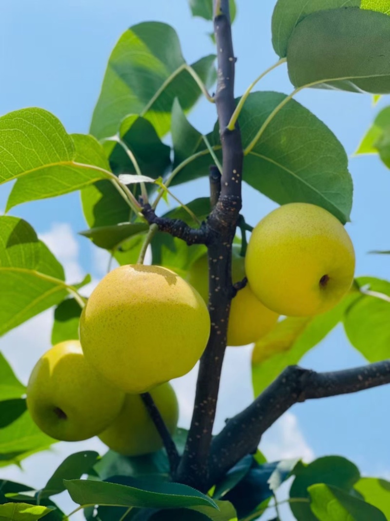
- I'm curious how wide the yellow pear at (x=144, y=327) is. Give it in inches. Roughly is fine.
- 3 inches
- What's the camera's distance to the dark tree branch at (x=162, y=430) in inches? Roughly is fine.
- 23 inches
- How long is it, the leaf stem at (x=248, y=92) in inches? Roughly is fine.
- 2 inches
- Check which of the leaf stem at (x=248, y=92) and the yellow pear at (x=144, y=327) is farther from the camera.
- the leaf stem
